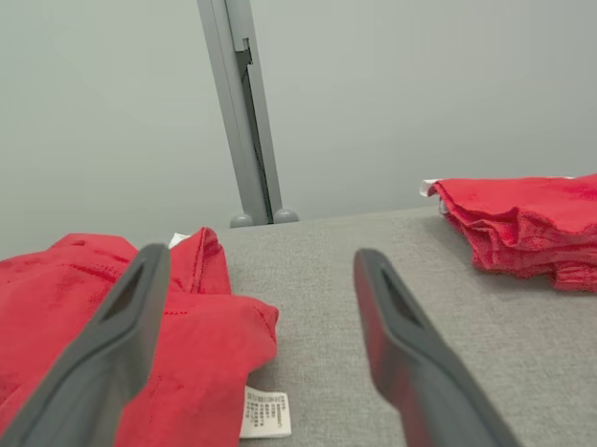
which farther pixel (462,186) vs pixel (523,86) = Pixel (523,86)
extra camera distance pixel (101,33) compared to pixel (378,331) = 526 millimeters
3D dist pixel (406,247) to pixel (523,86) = 390 millimeters
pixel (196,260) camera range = 310 millimeters
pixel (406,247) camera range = 360 millimeters
